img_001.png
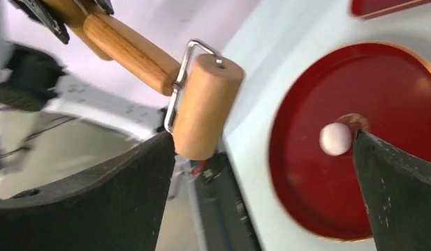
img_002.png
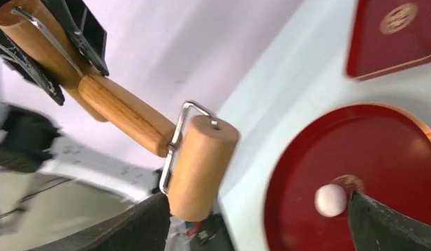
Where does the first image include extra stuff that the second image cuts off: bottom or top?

bottom

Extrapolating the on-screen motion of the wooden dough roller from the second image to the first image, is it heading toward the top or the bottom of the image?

the top

